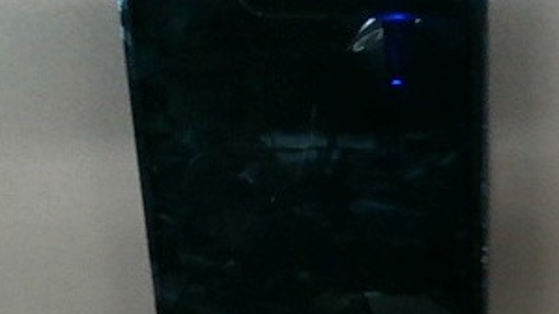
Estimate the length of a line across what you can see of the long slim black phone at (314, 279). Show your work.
Physical size ≈ 6.6 cm
Edges: (154, 281), (487, 278)
Apparent size = √((487 − 154)² + (281 − 278)²) = 333 px
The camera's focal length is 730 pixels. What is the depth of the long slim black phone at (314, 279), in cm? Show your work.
Depth = focal length × physical size / apparent size = 730 × 6.6 / 333 = 14.5 cm
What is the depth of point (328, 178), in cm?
13.7
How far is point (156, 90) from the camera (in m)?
0.13
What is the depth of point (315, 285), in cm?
14.2
